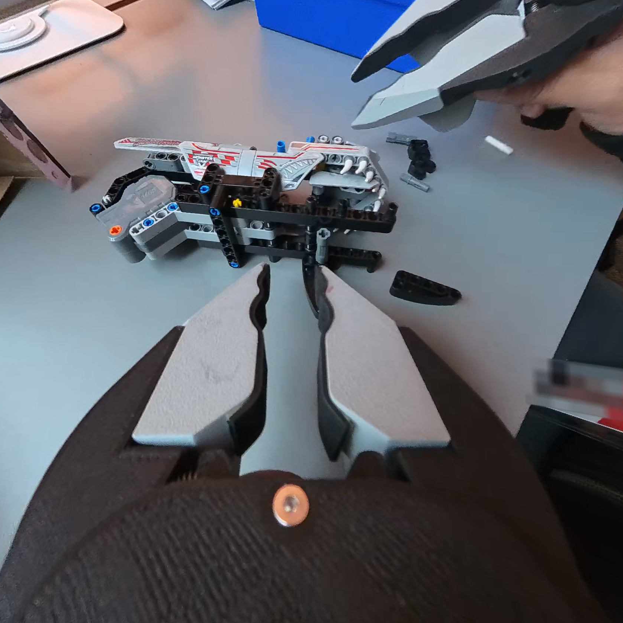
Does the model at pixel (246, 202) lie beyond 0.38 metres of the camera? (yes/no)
No
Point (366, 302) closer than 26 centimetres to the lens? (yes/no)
Yes
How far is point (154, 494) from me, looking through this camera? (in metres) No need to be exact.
0.05 metres
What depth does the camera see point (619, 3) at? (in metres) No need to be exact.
0.13 metres
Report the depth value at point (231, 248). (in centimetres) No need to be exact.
18 centimetres
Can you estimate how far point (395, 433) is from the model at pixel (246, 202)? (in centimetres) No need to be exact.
13 centimetres
